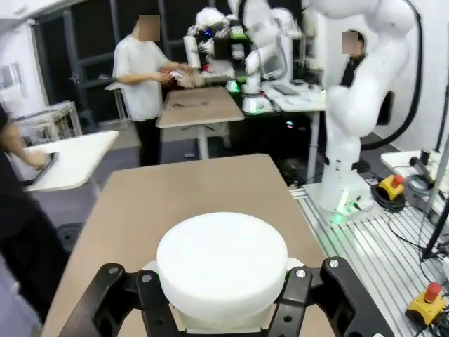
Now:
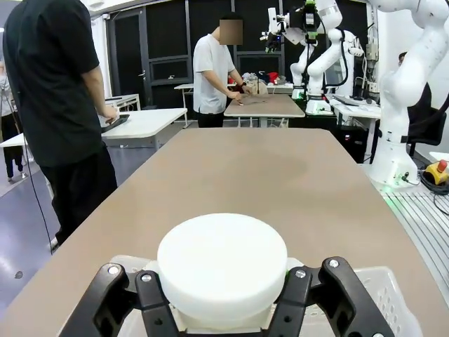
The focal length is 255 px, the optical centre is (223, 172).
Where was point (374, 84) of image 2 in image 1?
[313, 61]
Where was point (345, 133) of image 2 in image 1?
[287, 119]
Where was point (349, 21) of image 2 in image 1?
out of view
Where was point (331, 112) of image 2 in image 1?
[271, 109]
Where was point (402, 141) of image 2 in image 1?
[353, 168]
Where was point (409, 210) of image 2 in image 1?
[361, 242]
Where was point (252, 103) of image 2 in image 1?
[187, 106]
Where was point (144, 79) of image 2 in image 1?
[77, 82]
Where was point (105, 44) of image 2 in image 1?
[32, 51]
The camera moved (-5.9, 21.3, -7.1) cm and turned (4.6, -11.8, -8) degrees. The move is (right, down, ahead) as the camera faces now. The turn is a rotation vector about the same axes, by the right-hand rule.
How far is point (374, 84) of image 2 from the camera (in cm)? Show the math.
Same point in image 1: (313, 61)
Lens distortion: too large to triangulate
Estimated depth ~ 377.4 cm
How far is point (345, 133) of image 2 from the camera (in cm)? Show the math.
Same point in image 1: (287, 119)
Lens distortion: too large to triangulate
Estimated depth ~ 254.0 cm
